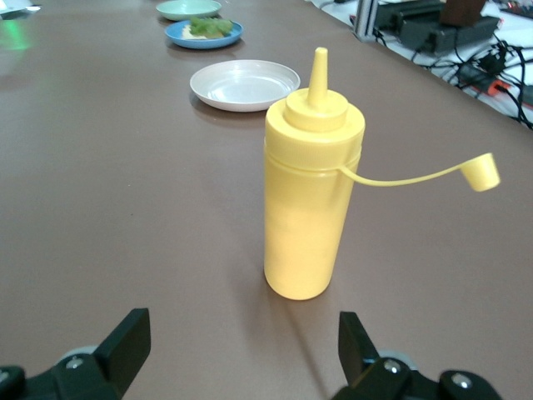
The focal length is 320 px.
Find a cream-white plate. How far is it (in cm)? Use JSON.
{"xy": [243, 83], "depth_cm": 61.3}
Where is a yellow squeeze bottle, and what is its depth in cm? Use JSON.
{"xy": [311, 200], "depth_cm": 20.5}
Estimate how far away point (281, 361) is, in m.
0.250
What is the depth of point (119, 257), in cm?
32.2
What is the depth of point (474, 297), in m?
0.292
